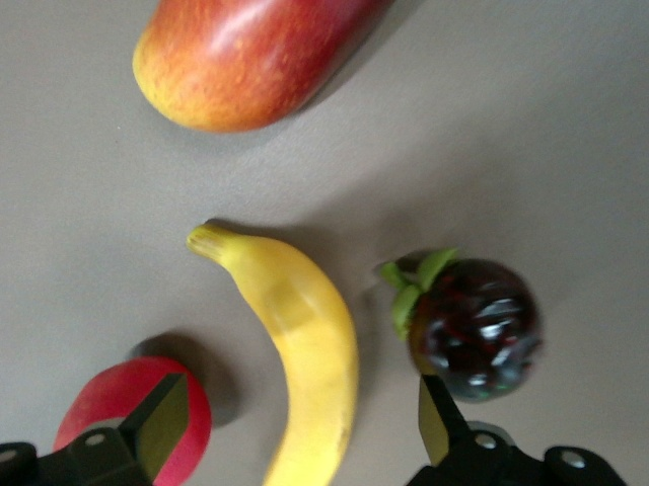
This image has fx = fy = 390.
Along the gripper's pointing direction, the banana @ (294, 299) lies ahead of the fingertips by two centimetres.
Per the wrist feed, pointing the jaws at the banana @ (294, 299) needs a move up.
Taken left-right from the claw, the dark fruit @ (474, 334) is located seven centimetres right.
